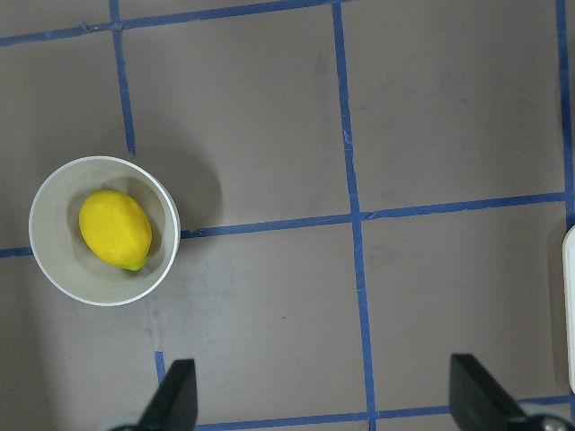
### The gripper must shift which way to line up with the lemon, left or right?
left

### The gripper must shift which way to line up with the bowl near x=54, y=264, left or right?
left

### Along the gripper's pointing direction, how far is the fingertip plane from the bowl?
around 267 mm

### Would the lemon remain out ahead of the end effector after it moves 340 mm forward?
nope

